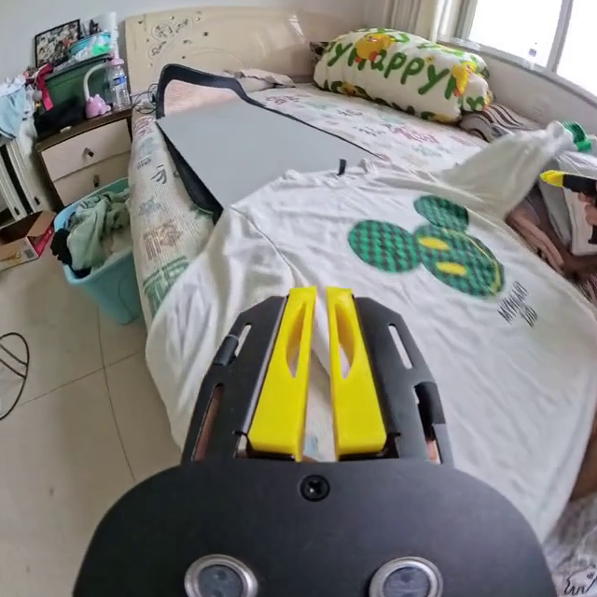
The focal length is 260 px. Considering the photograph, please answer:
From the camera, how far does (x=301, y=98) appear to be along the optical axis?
1053mm

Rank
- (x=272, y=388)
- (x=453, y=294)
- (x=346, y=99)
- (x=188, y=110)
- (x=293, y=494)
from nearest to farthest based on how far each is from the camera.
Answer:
(x=293, y=494)
(x=272, y=388)
(x=453, y=294)
(x=188, y=110)
(x=346, y=99)

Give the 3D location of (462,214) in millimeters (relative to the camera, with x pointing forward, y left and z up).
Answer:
(415, -306, 157)

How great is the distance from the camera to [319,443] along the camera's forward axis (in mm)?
204

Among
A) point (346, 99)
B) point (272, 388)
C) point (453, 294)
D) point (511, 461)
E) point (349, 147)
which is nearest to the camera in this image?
point (272, 388)

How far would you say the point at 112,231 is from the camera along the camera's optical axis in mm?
664

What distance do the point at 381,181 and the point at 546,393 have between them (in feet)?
1.47

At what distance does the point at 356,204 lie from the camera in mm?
408

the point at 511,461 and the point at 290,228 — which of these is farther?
the point at 290,228

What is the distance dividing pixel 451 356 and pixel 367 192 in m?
0.32

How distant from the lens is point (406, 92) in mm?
986

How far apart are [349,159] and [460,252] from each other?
346 mm

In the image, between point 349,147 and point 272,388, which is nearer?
point 272,388

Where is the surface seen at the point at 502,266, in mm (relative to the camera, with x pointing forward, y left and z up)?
(336, -323, 48)

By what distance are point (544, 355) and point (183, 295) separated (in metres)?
0.46

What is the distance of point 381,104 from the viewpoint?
1127mm

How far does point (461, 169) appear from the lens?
0.50 m

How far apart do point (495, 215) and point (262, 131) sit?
65.3 centimetres

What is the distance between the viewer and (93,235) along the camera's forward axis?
0.59 m

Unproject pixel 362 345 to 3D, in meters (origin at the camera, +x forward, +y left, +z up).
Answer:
(0.088, -0.022, -0.016)

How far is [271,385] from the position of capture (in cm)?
7.8

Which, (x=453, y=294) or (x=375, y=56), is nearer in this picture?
(x=453, y=294)

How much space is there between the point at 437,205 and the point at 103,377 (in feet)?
3.17
